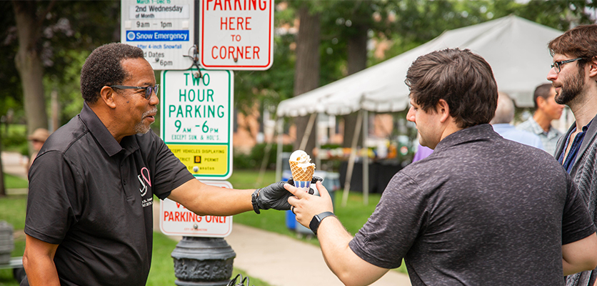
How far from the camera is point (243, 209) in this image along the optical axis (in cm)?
284

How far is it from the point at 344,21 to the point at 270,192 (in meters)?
18.7

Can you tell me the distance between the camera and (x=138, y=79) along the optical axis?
242cm

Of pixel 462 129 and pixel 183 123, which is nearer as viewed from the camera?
pixel 462 129

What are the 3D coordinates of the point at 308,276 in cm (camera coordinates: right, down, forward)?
(13, 172, 632)

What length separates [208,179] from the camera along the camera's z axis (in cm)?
351

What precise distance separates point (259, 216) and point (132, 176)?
9174 mm

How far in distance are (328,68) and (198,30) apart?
19.8 m

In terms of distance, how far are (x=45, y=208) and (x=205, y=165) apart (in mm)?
1565

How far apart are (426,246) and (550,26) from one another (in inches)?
449

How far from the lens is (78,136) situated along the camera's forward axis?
2.24 meters

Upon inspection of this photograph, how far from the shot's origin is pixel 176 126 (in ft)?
11.6

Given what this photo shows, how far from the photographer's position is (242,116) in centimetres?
2752

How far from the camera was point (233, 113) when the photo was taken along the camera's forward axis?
11.7 feet

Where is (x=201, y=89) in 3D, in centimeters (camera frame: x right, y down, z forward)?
(-70, -38, 352)

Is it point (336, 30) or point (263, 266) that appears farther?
point (336, 30)

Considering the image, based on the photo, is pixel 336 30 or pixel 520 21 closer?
pixel 520 21

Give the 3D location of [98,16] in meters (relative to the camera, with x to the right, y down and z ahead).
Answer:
(-4.48, -2.83, 11.00)

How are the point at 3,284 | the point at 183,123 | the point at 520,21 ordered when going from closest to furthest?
the point at 183,123 → the point at 3,284 → the point at 520,21

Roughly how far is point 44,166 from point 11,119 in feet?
170

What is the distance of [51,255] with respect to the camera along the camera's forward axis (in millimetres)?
2104

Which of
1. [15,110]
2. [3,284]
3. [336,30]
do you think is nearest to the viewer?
[3,284]

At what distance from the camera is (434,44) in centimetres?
998
